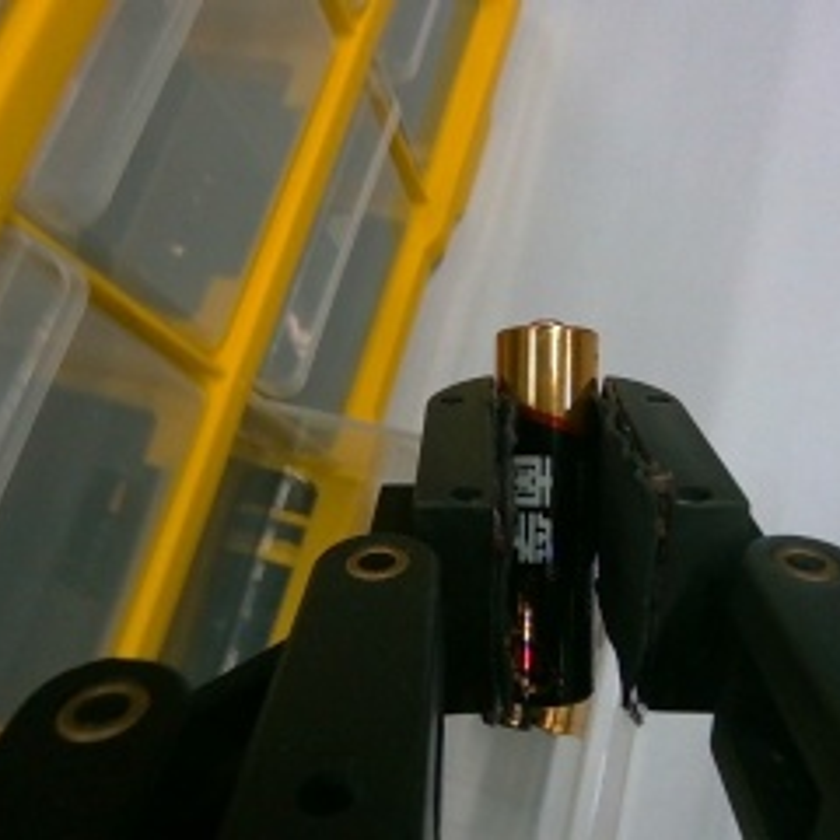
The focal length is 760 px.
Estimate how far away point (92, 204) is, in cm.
14.8
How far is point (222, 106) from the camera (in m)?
0.198
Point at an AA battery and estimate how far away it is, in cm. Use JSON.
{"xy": [544, 351], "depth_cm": 9.6}
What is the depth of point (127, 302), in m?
0.173
